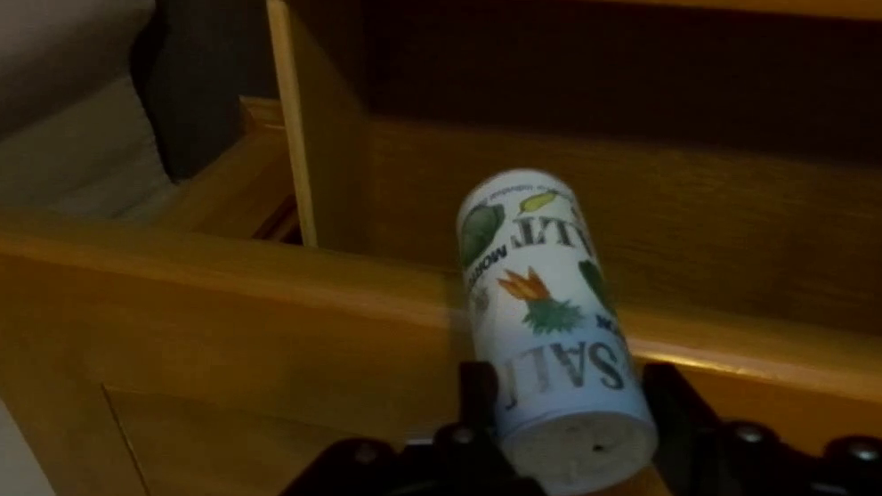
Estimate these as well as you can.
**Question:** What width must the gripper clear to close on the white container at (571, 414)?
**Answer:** 0.037 m

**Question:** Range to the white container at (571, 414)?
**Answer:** 0.148 m

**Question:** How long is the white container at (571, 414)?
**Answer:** 0.097 m

